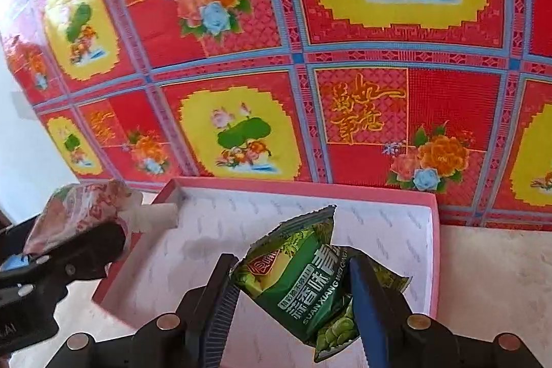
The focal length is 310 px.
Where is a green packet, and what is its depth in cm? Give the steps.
Pixel: (296, 275)
Edges: (276, 320), (348, 246)
Size in the image = √((348 − 276)² + (320 − 246)²) = 103 px
Real size ≈ 3.9 cm
Distance from the camera = focal length × real size / size in the image = 310 × 3.9 / 103 = 11.7 cm
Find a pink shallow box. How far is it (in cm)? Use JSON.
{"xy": [223, 215], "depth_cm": 32.5}
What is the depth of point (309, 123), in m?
0.246
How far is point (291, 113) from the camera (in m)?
0.244
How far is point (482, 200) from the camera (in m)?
0.241
